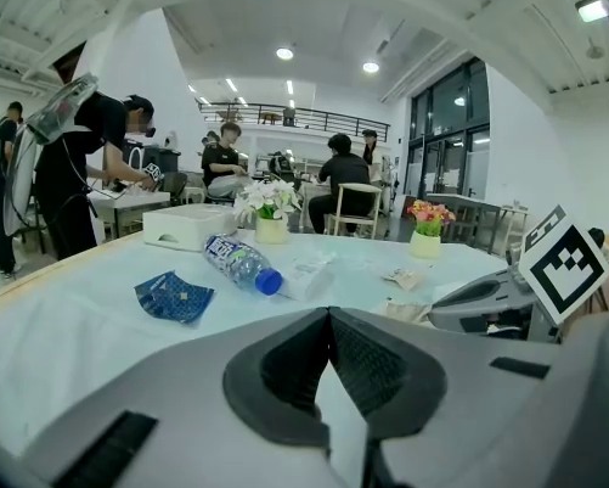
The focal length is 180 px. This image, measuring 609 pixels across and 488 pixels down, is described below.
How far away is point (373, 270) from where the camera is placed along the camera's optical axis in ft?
1.44

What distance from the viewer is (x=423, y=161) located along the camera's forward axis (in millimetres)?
4476

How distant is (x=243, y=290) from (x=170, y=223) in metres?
0.28

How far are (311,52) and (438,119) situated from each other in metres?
4.52

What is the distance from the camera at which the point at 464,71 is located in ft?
7.33

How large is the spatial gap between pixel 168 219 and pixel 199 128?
508.1 cm

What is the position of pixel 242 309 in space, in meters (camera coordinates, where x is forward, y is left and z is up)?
(0.267, 0.093, -0.098)

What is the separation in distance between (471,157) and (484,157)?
0.39m

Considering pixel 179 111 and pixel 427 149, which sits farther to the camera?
pixel 427 149

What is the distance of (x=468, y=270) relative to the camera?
43.9 centimetres

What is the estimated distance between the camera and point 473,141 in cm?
271.5

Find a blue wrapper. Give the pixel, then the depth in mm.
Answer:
(174, 296), 226 mm

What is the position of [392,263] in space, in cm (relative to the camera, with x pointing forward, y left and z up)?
(49.1, -24.9, -6.1)

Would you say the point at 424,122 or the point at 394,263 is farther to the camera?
the point at 424,122

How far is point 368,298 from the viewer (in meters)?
0.32

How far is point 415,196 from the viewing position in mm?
5033

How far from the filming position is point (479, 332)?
0.13 m

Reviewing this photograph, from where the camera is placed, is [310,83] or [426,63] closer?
[426,63]
